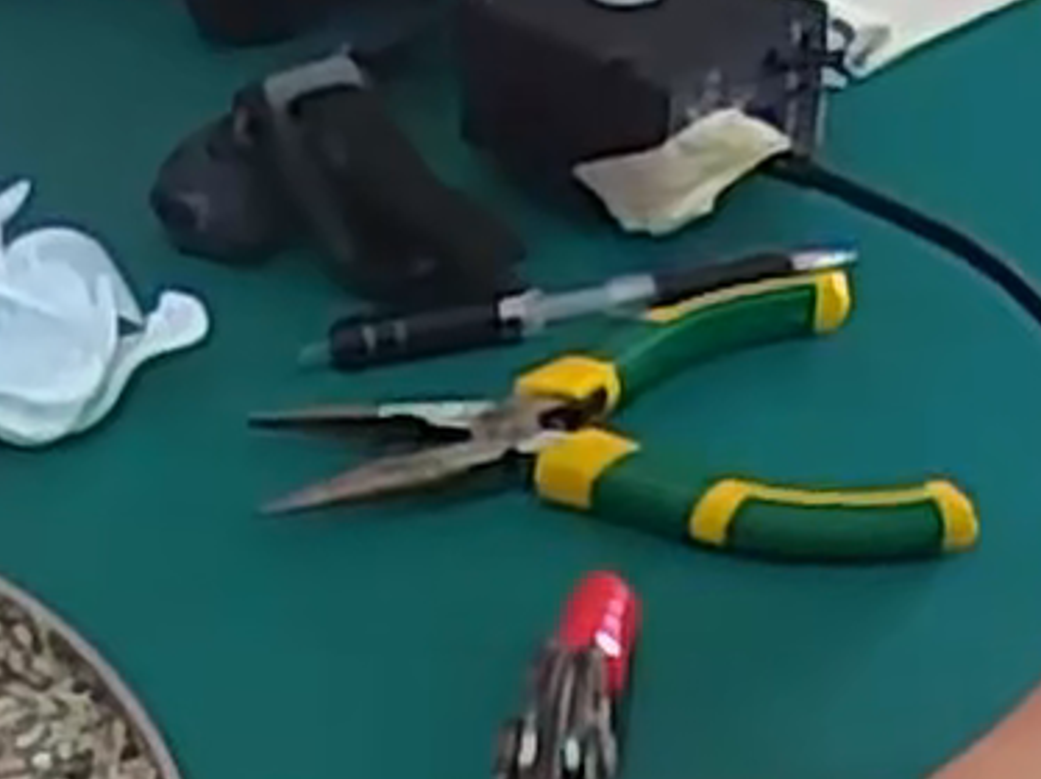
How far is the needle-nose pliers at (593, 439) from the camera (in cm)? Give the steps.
Edge pixels: (270, 509), (979, 509)
Actual size across the view ≈ 16.6 cm
Size in the image = 979 - 270 = 709 px
Focal length ≈ 2190 px
Depth = focal length * actual size / size in the image = 2190 * 16.6 / 709 = 51.3 cm
